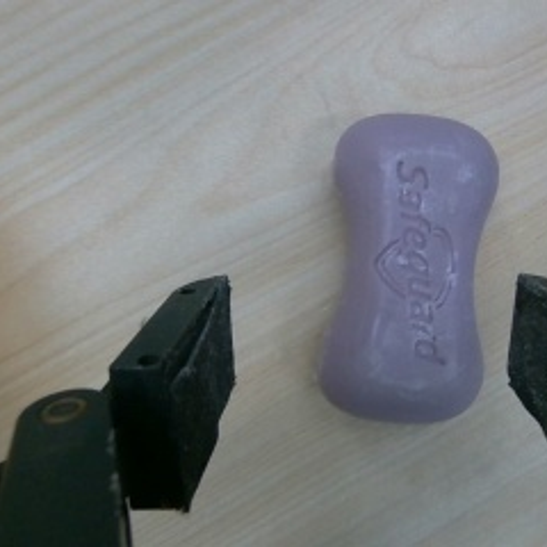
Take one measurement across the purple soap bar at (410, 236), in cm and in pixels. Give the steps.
Physical size: about 9.4 cm
Edges: (397, 421), (419, 116)
Size in pixels = sqrt((419 - 397)^2 + (421 - 116)^2) = 306 px
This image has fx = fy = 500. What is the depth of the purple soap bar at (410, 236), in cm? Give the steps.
Distance = focal length * physical size / size in pixels = 500 * 9.4 / 306 = 15.4 cm
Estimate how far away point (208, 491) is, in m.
0.167
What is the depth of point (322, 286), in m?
0.175
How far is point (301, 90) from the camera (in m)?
0.177
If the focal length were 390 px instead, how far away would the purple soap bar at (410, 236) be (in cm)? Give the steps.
Distance = focal length * physical size / size in pixels = 390 * 9.4 / 306 = 12.0 cm
